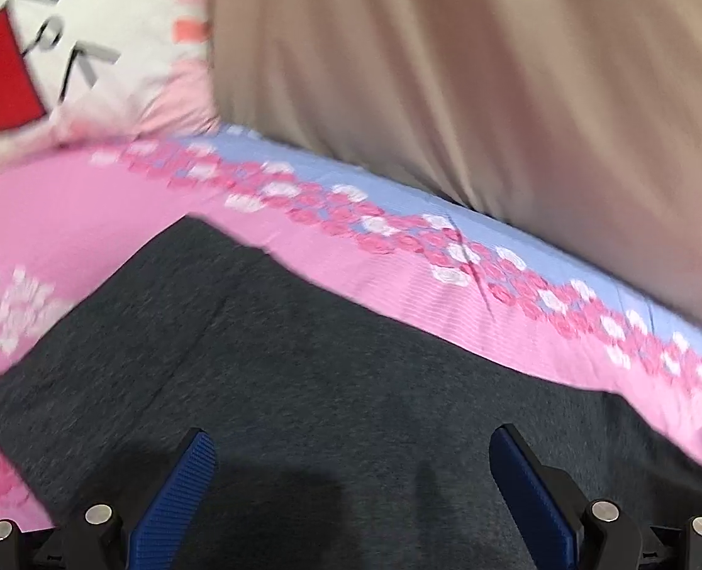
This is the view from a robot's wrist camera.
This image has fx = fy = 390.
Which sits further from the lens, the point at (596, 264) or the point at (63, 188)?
the point at (596, 264)
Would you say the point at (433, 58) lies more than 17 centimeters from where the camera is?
yes
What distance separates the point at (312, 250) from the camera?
30.6 centimeters
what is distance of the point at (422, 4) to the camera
33.4 centimeters
